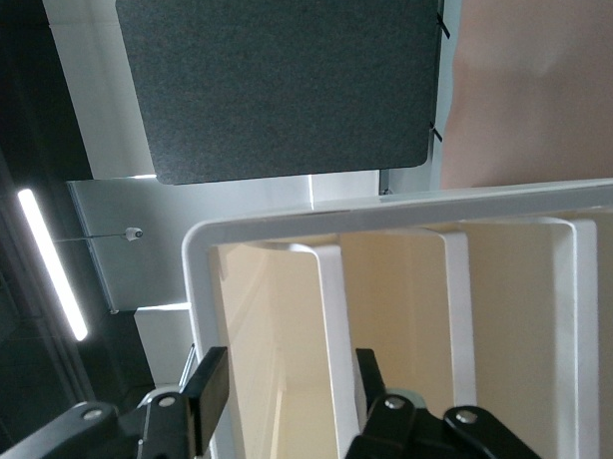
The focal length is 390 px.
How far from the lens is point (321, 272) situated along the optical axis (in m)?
0.19

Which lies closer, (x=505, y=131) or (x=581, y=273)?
(x=581, y=273)

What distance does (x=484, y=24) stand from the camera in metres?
0.46

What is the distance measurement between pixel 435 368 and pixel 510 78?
34.1 centimetres

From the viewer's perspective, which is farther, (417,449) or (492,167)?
(492,167)

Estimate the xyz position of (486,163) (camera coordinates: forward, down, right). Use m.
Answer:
(0.483, -0.084, 0.227)

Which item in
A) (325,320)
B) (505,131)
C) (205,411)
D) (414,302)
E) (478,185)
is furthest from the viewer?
(478,185)

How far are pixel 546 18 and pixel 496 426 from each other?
1.281ft

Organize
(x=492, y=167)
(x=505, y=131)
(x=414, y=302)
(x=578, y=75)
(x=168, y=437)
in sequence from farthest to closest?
1. (x=492, y=167)
2. (x=505, y=131)
3. (x=578, y=75)
4. (x=414, y=302)
5. (x=168, y=437)

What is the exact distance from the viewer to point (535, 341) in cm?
23.7

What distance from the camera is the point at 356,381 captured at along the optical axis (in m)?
0.15

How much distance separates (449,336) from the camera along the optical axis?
0.22 m

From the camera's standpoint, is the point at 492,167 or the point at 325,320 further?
the point at 492,167

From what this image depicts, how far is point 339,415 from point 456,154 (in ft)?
1.58

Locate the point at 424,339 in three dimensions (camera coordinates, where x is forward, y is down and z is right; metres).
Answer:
(0.235, 0.068, 0.073)

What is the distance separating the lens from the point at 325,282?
18.7 cm

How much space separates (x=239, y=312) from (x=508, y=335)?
17.2 cm

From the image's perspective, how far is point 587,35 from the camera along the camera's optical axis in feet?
1.00

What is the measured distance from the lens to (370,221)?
18.8cm

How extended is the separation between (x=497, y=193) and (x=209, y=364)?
0.518 ft

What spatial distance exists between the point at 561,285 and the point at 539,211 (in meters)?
0.05

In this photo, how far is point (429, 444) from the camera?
10.3cm

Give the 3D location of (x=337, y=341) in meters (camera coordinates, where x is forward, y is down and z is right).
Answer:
(0.189, 0.055, 0.015)
